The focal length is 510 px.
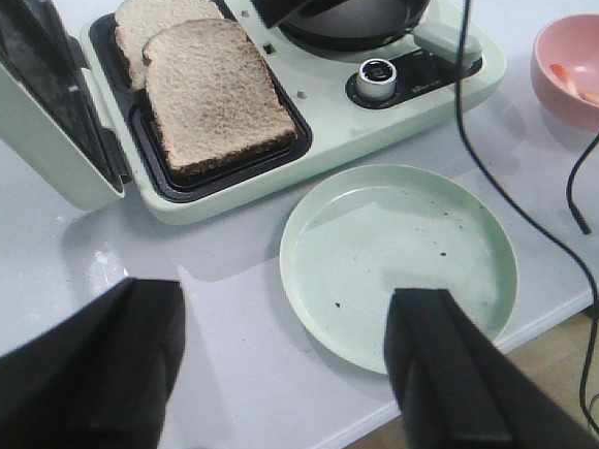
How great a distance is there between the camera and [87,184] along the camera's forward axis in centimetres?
31.9

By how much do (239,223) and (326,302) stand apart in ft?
0.35

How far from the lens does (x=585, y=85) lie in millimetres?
521

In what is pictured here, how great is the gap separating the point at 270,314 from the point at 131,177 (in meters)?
0.16

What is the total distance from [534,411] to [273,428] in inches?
12.33

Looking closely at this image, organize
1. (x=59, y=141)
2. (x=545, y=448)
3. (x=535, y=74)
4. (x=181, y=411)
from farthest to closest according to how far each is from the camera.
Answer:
(x=535, y=74)
(x=181, y=411)
(x=59, y=141)
(x=545, y=448)

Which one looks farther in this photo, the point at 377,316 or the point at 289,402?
the point at 377,316

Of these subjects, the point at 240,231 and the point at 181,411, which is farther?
the point at 240,231

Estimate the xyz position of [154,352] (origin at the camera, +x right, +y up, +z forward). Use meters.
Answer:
(-0.026, -0.023, 0.092)

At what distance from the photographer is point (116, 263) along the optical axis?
42.9cm

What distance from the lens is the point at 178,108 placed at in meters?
0.40

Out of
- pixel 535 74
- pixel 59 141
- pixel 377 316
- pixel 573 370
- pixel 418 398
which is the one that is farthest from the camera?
pixel 573 370

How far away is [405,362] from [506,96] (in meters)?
0.49

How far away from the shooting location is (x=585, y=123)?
0.47 meters

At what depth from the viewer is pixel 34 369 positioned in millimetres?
78

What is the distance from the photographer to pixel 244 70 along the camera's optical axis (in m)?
0.42

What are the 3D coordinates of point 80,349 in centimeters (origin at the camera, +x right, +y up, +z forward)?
(-3.6, -2.0, 8.4)

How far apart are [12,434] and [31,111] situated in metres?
0.23

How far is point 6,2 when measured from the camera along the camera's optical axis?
0.31 metres

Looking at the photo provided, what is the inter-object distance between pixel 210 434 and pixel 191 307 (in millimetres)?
95

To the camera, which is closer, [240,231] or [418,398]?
[418,398]

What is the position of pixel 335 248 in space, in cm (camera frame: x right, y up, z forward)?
(3.0, -2.0, 43.1)

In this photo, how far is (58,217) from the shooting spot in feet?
1.48
